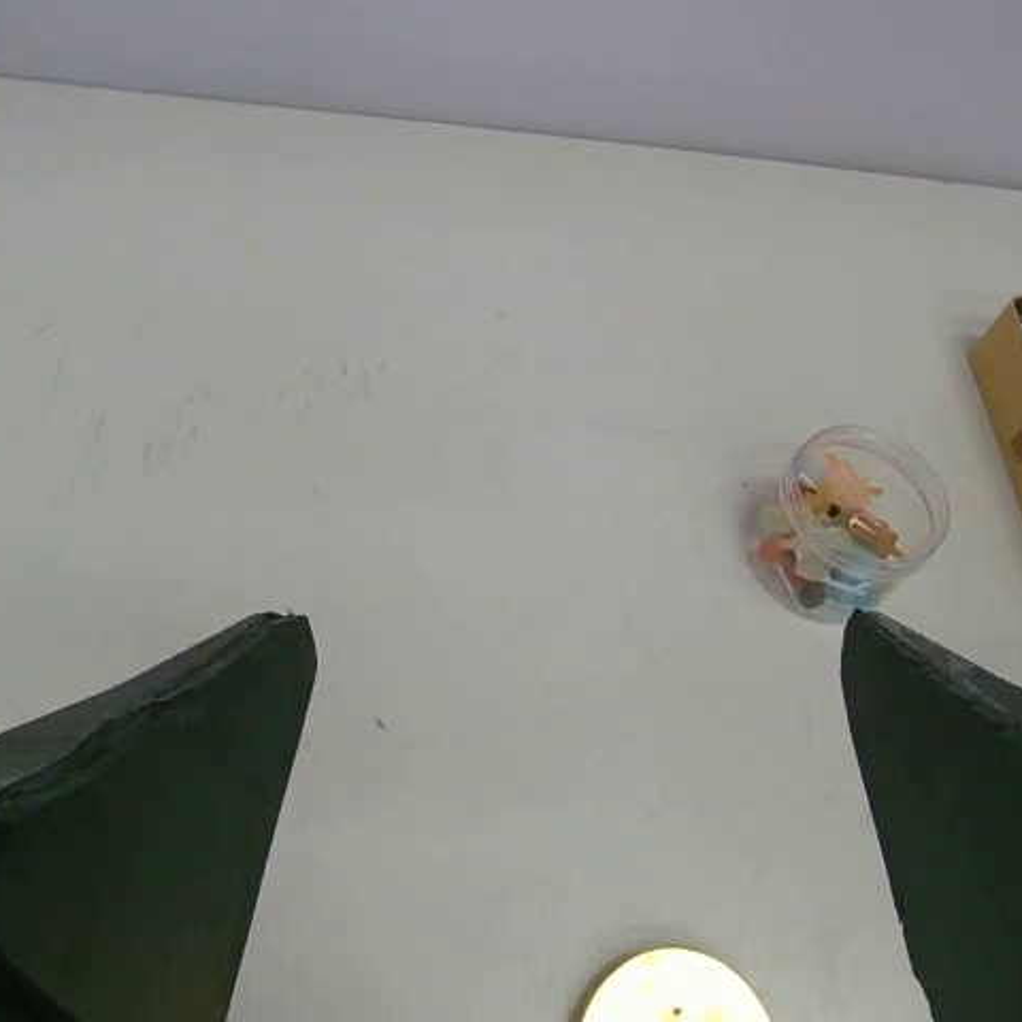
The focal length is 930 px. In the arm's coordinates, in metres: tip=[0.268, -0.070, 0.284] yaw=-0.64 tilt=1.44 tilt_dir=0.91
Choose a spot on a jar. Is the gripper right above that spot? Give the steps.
Jar: pixel (852, 516)
Where the gripper would land: (456, 913)
Gap right in the image ≈ 0.179 m
Gap up in the image ≈ 0.183 m
Image right, in the arm's axes = (cos(yaw), sin(yaw)) = (cos(-0.64), sin(-0.64)) = (0.802, -0.597)
Image up, in the arm's axes = (-sin(yaw), cos(yaw)) = (0.597, 0.802)
Move = gap right × image right + gap up × image up = 0.179 × (0.802, -0.597) + 0.183 × (0.597, 0.802) = (0.253, 0.040) m
New position = tip + move = (0.268, -0.070) + (0.253, 0.040) = (0.521, -0.030) m
Length of the move = √(0.253² + 0.040²) = 0.256 m
Lined up (within 0.02 m)? 0.256 ≥ 0.02, so no
